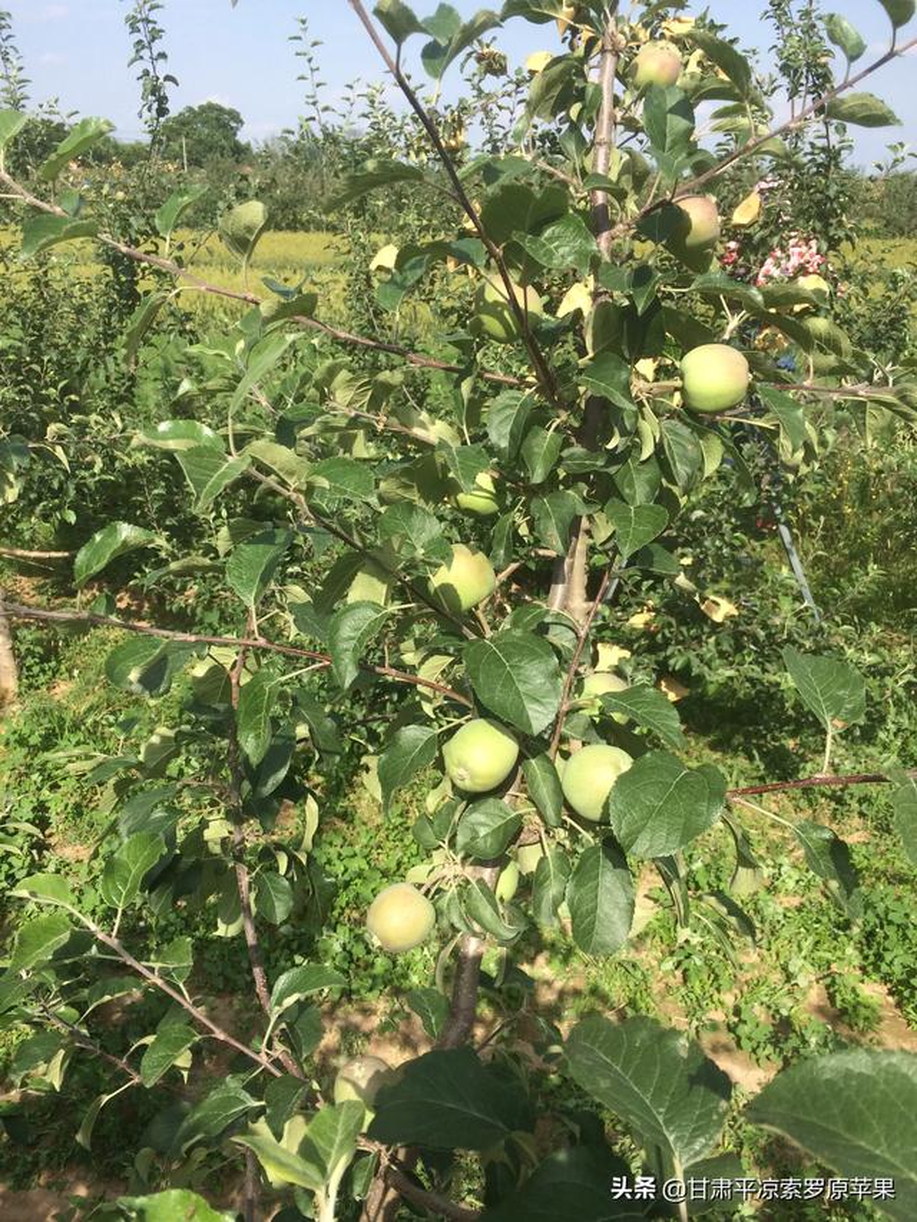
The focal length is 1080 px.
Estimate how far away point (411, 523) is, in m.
0.85
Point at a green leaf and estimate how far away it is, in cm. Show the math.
Location: (652, 1083)
Edge pixels: (575, 1027), (719, 1133)
Size in pixels = √((719 − 575)² + (1133 − 1027)²) = 179 px
Real size ≈ 10.6 cm
Depth = focal length × real size / size in pixels = 1080 × 10.6 / 179 = 64.0 cm
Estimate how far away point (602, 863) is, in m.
0.84
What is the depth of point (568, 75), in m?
1.02
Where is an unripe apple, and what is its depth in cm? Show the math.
Location: (480, 755)
Edge pixels: (453, 784), (505, 729)
Size in pixels = √((505 − 453)² + (784 − 729)²) = 76 px
Real size ≈ 6.1 cm
Depth = focal length × real size / size in pixels = 1080 × 6.1 / 76 = 86.7 cm
